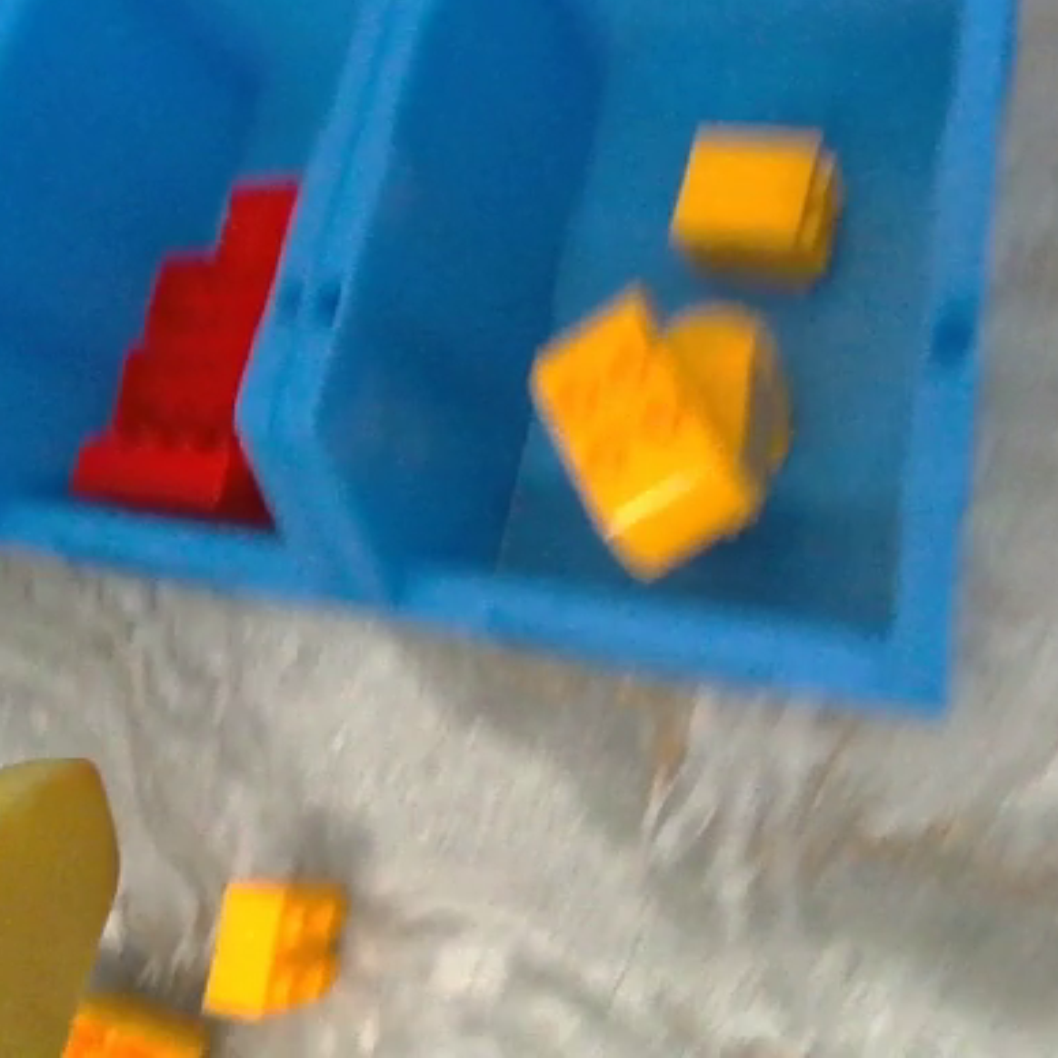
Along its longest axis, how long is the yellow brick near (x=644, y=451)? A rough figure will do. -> Probably 6 centimetres.
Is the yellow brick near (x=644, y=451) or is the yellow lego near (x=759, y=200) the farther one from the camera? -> The yellow lego is farther.
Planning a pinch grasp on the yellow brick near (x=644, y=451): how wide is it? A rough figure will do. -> Roughly 4 centimetres.
